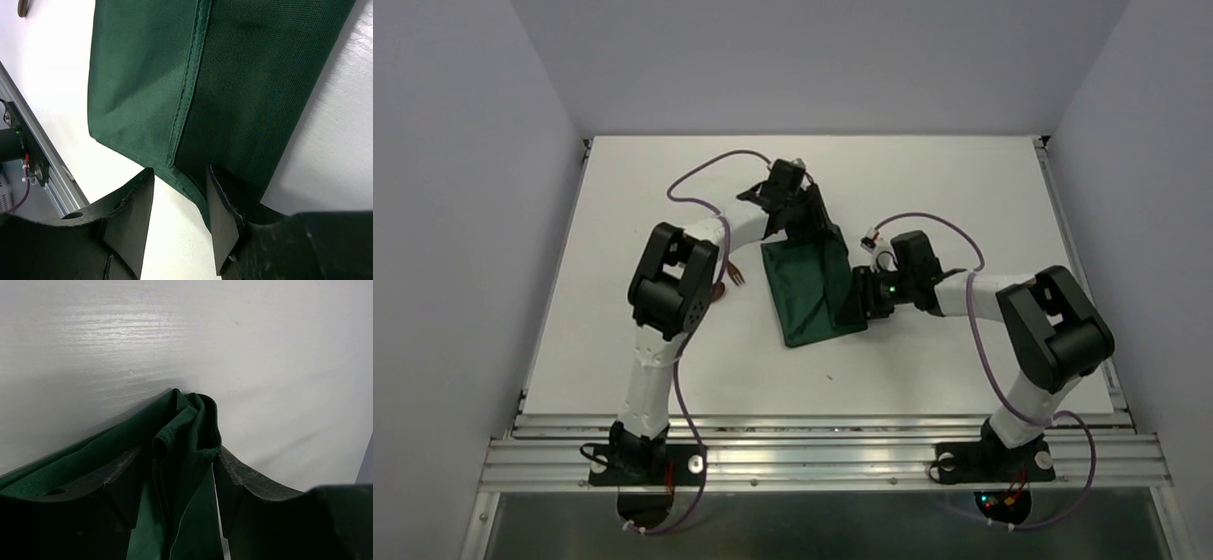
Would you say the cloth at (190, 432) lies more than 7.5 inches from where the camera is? No.
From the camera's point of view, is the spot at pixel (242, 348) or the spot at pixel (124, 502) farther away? The spot at pixel (242, 348).
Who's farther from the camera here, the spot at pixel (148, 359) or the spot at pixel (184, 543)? The spot at pixel (184, 543).
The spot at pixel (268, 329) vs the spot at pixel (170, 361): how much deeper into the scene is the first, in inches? About 1.8 inches.
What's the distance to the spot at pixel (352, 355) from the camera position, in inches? About 12.6 inches.
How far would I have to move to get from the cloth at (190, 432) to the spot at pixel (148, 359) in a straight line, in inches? About 2.2 inches.
